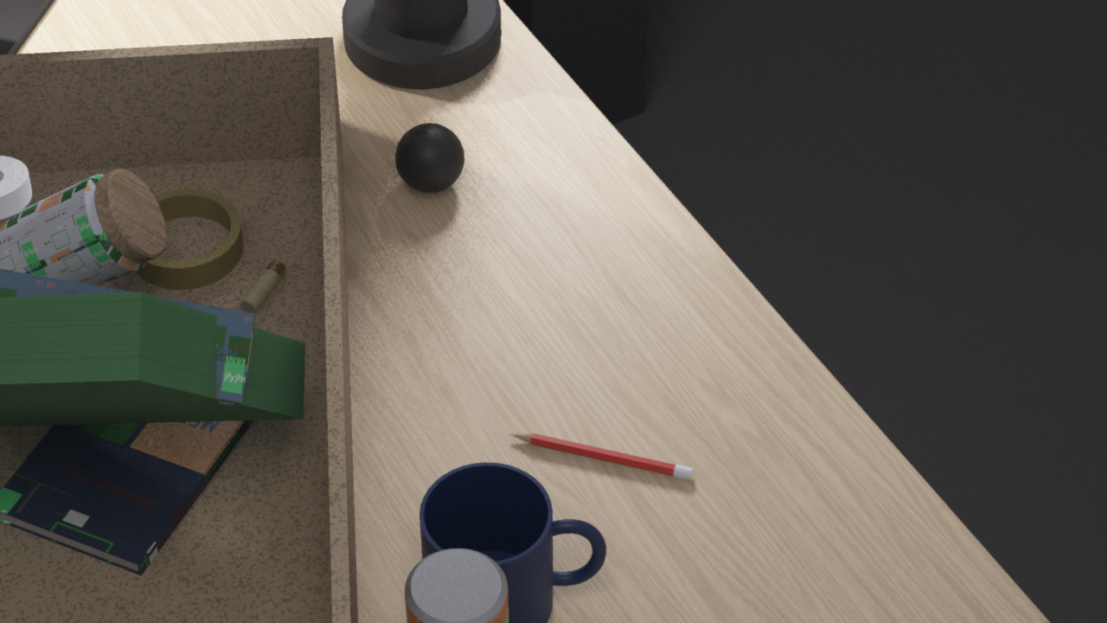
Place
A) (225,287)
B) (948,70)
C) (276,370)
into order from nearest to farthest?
(276,370), (225,287), (948,70)

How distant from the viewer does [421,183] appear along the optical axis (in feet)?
6.338

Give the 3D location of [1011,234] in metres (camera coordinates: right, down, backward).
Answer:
(0.588, -0.099, -3.075)

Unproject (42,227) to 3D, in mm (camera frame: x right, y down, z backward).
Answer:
(-379, -63, -1776)

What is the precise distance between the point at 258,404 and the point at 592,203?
423 millimetres

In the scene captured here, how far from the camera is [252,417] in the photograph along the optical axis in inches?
66.80

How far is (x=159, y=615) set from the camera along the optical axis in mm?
1659

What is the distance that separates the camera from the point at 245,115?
194.9 cm

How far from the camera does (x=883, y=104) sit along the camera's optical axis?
128.02 inches

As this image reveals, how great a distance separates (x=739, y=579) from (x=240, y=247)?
49.8cm

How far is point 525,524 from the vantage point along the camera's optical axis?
65.45 inches

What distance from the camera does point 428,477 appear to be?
175.0cm

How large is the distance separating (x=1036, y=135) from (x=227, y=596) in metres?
1.821

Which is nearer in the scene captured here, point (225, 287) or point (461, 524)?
point (461, 524)

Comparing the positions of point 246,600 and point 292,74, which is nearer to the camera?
point 246,600

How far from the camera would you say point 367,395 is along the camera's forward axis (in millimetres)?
1806

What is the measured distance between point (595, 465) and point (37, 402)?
410mm
